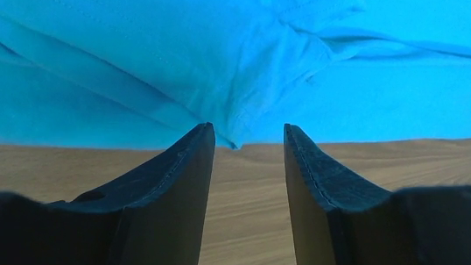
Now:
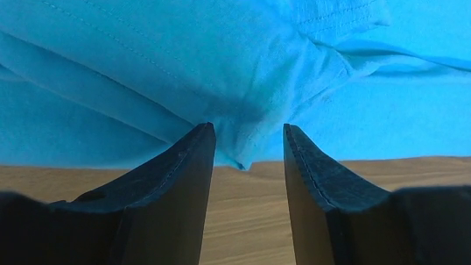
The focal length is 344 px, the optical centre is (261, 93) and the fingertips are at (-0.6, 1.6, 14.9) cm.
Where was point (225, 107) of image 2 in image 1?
[215, 89]
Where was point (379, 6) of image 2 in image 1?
out of view
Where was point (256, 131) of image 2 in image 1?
[245, 111]
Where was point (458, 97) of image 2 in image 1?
[442, 80]
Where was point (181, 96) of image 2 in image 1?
[174, 80]
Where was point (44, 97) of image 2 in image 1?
[52, 81]
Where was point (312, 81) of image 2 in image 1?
[294, 64]
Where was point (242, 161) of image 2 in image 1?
[233, 139]
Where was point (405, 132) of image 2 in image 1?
[391, 115]
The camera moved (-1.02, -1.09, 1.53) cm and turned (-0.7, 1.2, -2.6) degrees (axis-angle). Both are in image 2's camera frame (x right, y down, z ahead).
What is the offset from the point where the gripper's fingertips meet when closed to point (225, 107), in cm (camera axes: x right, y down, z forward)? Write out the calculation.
In image 1: (215, 89)
Lens distortion: small
Corrected for the turn = (215, 89) rotated by (0.7, -1.2, 2.6) degrees = (208, 83)
Disparity in y = 83 - 107 = -24 px
Pixels from centre = 83 - 93 = -10 px
Depth = (focal length * move down - pixels from centre * move ahead) / disparity = (344 * (-1.09) - (-10) * 1.53) / (-24) = (-374.96 - (-15.3)) / (-24) = -359.66 / (-24) = 15.0 cm
Right of the camera = (x - centre x) * depth / focal length = (225 - 261) * 15.0 / 344 = -1.6 cm
Down from the camera = (y - centre y) * depth / focal length = (107 - 93) * 15.0 / 344 = 0.6 cm
Offset = (right, down, depth) - fingertips = (-1.6, 0.6, 15.0) - (-0.6, 1.6, 14.9) = (-1.0, -1.0, 0.1) cm
Would the fingertips close on that exact spot? maybe
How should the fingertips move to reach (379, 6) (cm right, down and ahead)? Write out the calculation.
In image 1: out of view, so can't triangulate
Estimated depth ~ 17.2 cm
Right of the camera = (x - centre x) * depth / focal length = (379 - 261) * 17.2 / 344 = 5.9 cm
Down from the camera = (y - centre y) * depth / focal length = (6 - 93) * 17.2 / 344 = -4.3 cm
Offset = (right, down, depth) - fingertips = (5.9, -4.3, 17.2) - (-0.6, 1.6, 14.9) = (6.5, -5.9, 2.3) cm
Would the fingertips close on that exact spot? no
